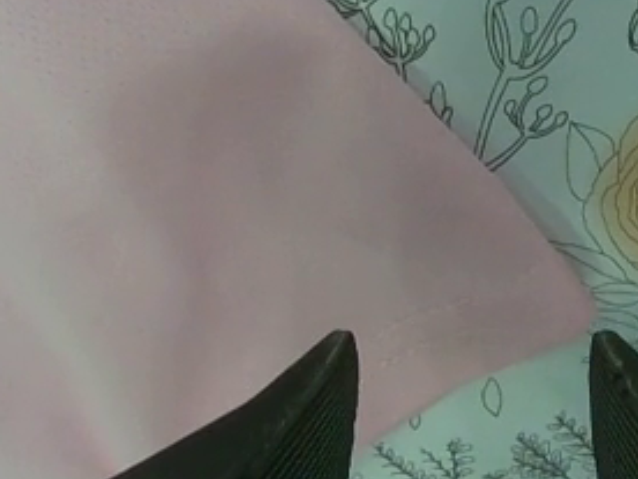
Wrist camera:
[request] From this vantage point, how far off is point (5, 89)? Tell me briefly.
[reply] Along the camera's viewing axis, point (5, 89) is 17.3 centimeters out.
[request] whats closer to the camera point (202, 49) or point (602, 431)
Answer in a sentence.
[reply] Between point (602, 431) and point (202, 49), the nearer to the camera turns out to be point (602, 431).
[request] What's the as-the-crow-flies distance from point (5, 89) to point (412, 135)? Tell me briefly.
[reply] Going straight from point (5, 89) to point (412, 135) covers 7.3 centimeters.
[request] depth from camera for point (107, 283)
Tell me briefly.
[reply] The scene depth at point (107, 283) is 18.9 centimeters.
